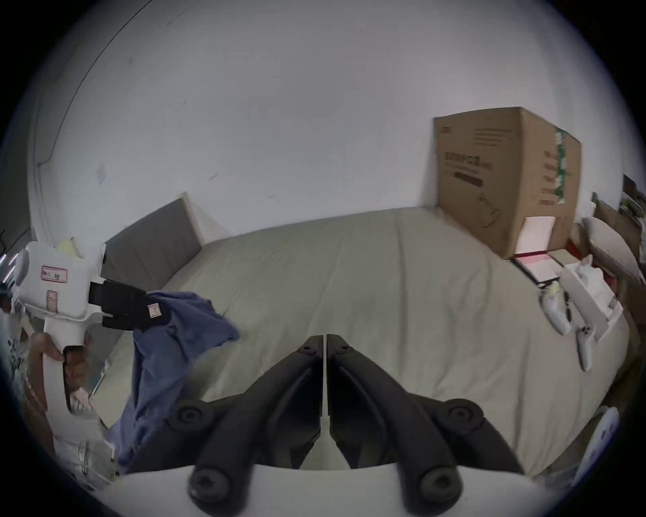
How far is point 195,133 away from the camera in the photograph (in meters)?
0.792

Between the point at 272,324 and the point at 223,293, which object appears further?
the point at 223,293

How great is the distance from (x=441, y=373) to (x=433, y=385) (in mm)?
28

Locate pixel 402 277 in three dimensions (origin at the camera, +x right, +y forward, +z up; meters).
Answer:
(0.222, 0.501, -0.052)

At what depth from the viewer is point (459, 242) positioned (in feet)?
1.937

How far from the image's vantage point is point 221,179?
0.953 metres

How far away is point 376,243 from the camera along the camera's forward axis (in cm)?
69.0

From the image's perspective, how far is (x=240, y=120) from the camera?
774mm

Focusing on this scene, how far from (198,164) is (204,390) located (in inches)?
45.37

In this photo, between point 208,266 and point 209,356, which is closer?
point 209,356

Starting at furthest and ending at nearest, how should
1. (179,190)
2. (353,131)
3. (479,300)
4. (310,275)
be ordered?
1. (179,190)
2. (353,131)
3. (310,275)
4. (479,300)

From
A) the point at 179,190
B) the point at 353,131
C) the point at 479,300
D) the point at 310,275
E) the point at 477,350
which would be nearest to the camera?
the point at 477,350

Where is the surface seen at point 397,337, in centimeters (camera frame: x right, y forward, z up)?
(15.2, 35.1, -16.1)

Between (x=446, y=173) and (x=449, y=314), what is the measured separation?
2.506 ft

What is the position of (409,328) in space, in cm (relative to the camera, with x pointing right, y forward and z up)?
(18.4, 36.1, -14.7)

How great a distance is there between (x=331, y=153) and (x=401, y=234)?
528 millimetres

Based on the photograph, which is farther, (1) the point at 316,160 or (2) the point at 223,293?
(1) the point at 316,160

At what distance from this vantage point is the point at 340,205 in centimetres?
101.2

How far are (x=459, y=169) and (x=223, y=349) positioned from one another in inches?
42.55

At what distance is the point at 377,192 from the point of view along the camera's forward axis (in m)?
0.955

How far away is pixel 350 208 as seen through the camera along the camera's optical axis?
1.013m

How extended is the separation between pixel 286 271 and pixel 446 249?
0.558 m

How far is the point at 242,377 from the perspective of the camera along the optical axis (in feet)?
1.067
